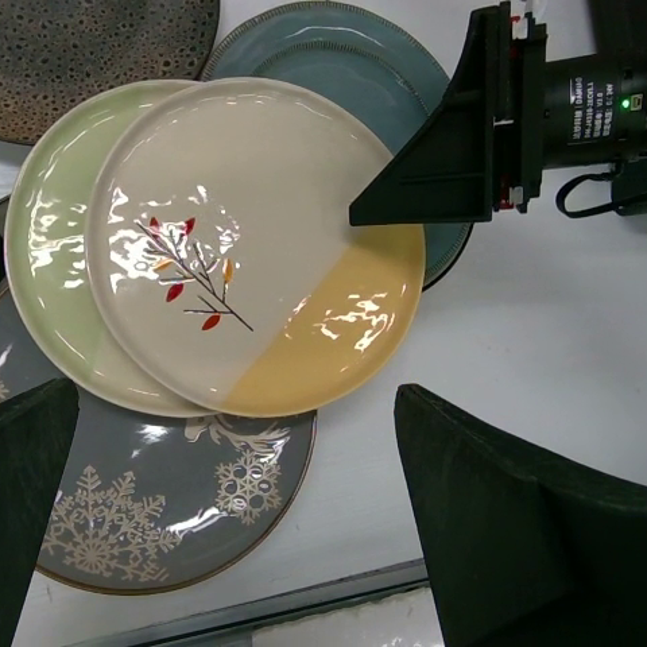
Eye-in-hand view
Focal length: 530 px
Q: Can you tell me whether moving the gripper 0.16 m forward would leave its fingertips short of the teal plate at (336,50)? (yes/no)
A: yes
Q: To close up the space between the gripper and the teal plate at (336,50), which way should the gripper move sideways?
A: right
